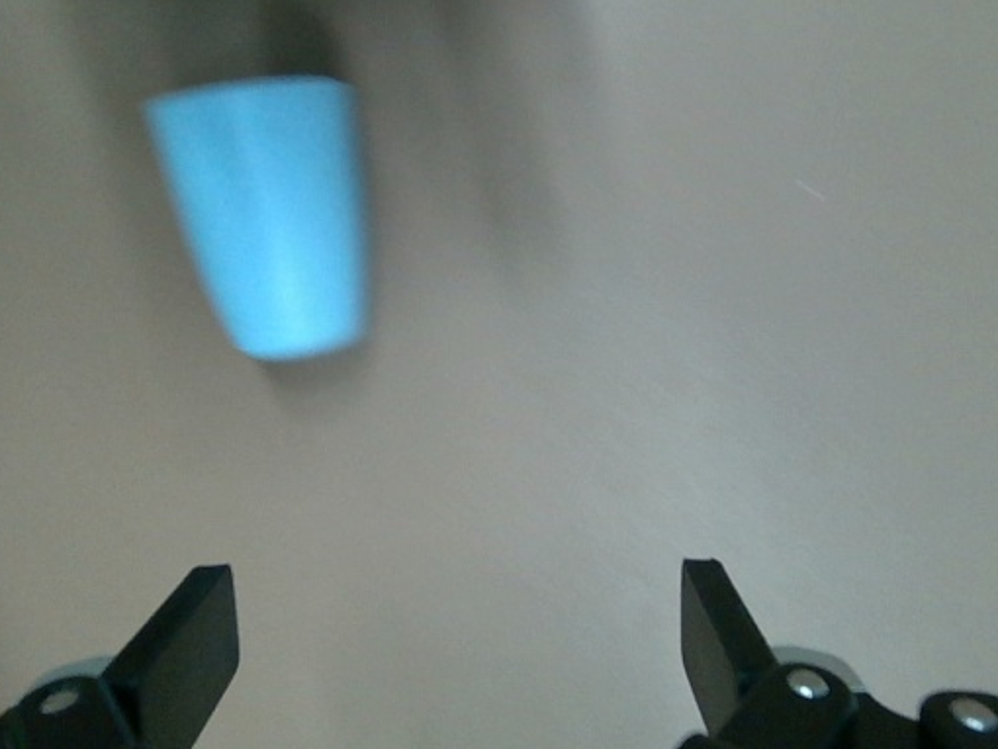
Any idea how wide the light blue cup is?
2.8 inches, roughly.
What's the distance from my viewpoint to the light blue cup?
That's 11.3 inches.
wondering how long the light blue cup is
It measures roughly 4.3 inches.
